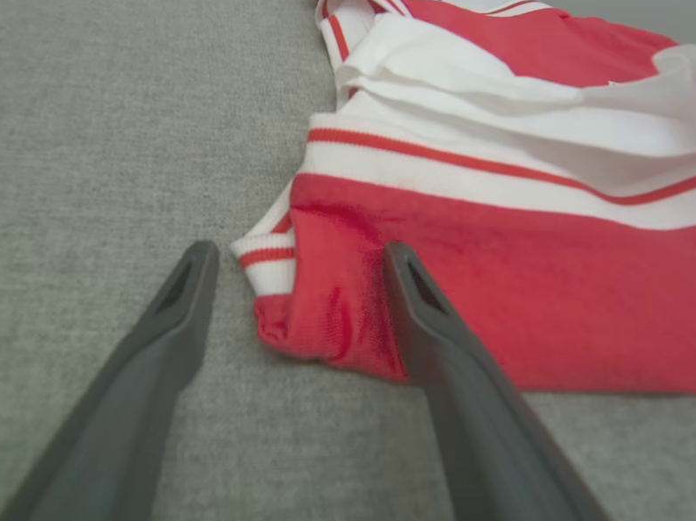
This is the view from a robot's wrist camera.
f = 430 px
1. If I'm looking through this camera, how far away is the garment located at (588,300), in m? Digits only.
0.112
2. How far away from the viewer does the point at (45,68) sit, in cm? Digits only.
12.8
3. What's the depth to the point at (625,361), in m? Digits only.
0.107
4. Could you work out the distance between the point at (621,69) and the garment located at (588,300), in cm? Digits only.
17.7
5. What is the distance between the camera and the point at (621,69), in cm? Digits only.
22.5
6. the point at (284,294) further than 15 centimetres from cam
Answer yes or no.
No
